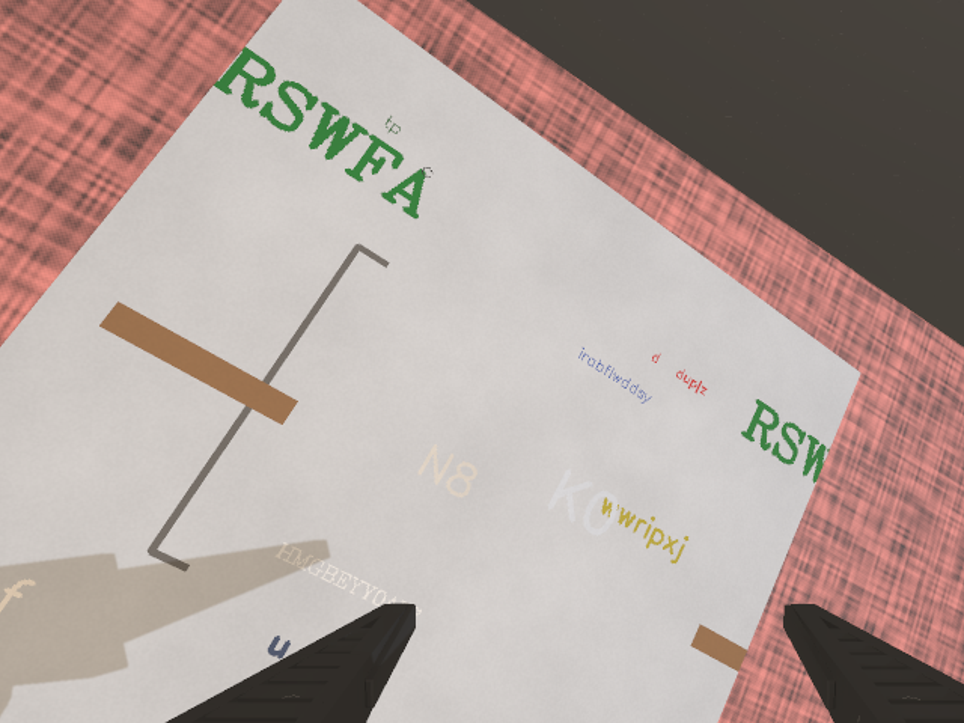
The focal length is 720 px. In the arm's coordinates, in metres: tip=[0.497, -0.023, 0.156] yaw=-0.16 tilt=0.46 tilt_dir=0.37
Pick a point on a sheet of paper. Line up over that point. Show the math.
Sheet of paper: pixel (378, 420)
Spot straight below the gripper: (480, 546)
Error right in the picture ≈ -0.028 m
Error up in the picture ≈ 0.033 m
Picture right, in the arm's axes = (cos(yaw), sin(yaw)) = (cos(-0.16), sin(-0.16)) = (0.987, -0.159)
Picture up, in the arm's axes = (-sin(yaw), cos(yaw)) = (0.159, 0.987)
Move = error right × picture right + error up × picture up = -0.028 × (0.987, -0.159) + 0.033 × (0.159, 0.987) = (-0.022, 0.037) m
Target = tip + move = (0.497, -0.023) + (-0.022, 0.037) = (0.475, 0.014) m
Length of the move = √((-0.022)² + 0.037²) = 0.043 m
Lined up to begin with (within 0.02 m)? 0.043 ≥ 0.02, so no
